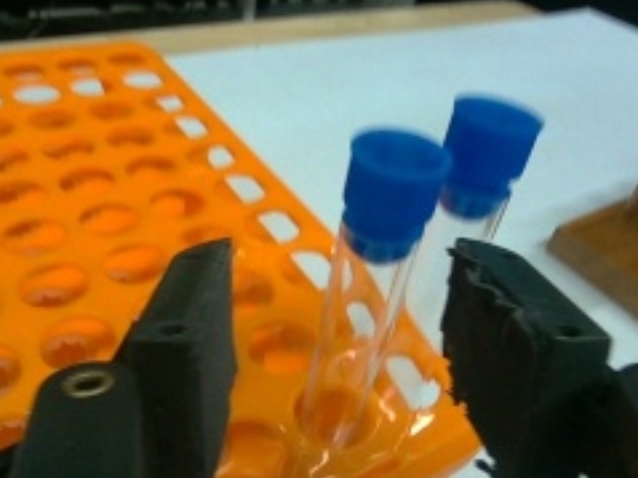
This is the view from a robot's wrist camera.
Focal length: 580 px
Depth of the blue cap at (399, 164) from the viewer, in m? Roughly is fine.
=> 0.09
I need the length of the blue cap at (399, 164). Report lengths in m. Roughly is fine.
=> 0.02
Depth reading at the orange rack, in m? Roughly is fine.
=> 0.20
